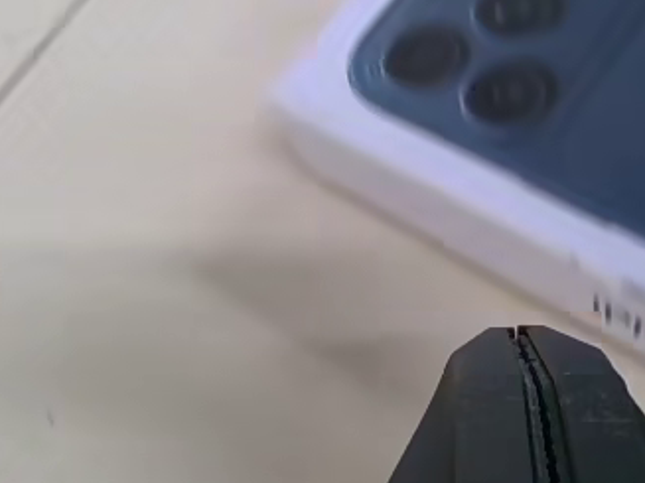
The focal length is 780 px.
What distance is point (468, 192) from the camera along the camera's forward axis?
116 mm

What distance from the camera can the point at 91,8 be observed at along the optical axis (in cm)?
18.2

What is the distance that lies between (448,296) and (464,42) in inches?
1.66

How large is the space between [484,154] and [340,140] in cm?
2.4

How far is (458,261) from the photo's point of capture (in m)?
0.127

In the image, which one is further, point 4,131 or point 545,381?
point 4,131

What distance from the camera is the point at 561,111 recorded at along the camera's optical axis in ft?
0.385

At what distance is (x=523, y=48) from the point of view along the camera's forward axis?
12.5 cm

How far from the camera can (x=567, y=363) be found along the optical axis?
7.5cm

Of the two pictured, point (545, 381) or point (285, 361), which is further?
point (285, 361)

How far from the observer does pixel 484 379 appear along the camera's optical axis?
0.247 ft

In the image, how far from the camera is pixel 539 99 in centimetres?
11.9

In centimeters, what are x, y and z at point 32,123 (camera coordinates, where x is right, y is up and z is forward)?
(-5.8, 2.4, 16.9)

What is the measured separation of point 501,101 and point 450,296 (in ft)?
0.106

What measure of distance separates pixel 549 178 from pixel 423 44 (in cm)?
3.4

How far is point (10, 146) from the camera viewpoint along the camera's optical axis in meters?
0.168

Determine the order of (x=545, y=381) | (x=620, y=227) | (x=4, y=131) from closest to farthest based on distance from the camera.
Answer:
(x=545, y=381), (x=620, y=227), (x=4, y=131)

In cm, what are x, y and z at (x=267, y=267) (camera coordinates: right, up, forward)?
(-0.9, -0.5, 13.7)

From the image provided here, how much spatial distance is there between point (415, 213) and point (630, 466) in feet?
0.229

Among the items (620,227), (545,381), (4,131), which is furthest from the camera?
(4,131)

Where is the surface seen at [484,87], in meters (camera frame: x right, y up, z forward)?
(0.026, 0.025, 0.123)
